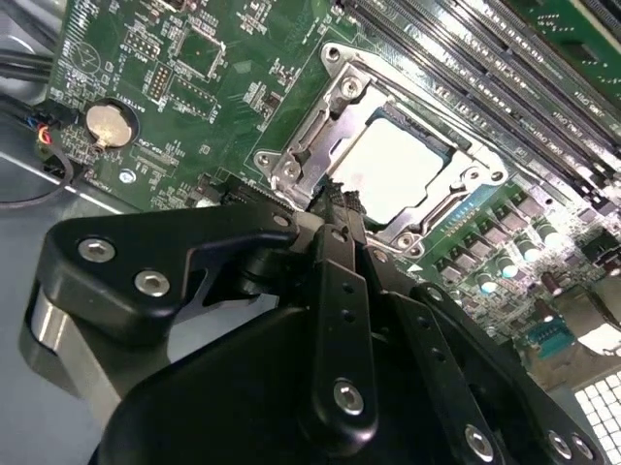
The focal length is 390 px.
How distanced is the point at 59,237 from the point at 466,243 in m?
0.182

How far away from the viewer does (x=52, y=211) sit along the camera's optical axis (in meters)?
0.175

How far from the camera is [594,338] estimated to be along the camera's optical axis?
0.198 metres

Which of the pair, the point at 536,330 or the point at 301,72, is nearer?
the point at 301,72

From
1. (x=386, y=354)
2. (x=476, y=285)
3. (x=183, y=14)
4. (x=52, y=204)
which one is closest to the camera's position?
(x=386, y=354)

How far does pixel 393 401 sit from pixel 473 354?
0.035 metres

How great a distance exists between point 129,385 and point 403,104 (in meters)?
0.141

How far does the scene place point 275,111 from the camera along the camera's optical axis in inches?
6.60

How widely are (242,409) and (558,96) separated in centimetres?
16.9

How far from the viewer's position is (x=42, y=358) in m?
0.077

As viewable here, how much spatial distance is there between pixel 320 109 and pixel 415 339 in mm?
108

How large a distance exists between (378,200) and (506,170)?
0.060m

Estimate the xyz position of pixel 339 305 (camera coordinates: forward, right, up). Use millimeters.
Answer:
(84, 7, -16)

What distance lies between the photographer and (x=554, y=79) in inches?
5.95

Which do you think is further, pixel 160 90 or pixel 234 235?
pixel 160 90

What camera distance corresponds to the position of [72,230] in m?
0.072

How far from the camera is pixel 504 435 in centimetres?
8.4

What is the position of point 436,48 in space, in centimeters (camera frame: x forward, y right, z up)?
(14.8, 4.9, 7.0)

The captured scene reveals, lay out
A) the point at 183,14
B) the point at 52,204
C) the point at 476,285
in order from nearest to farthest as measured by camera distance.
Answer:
the point at 183,14
the point at 52,204
the point at 476,285

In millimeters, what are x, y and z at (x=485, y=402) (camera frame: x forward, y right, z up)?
(92, 43, -42)

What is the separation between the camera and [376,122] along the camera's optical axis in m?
0.160

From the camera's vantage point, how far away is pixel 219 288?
0.104 metres

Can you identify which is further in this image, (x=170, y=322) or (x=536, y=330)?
(x=536, y=330)
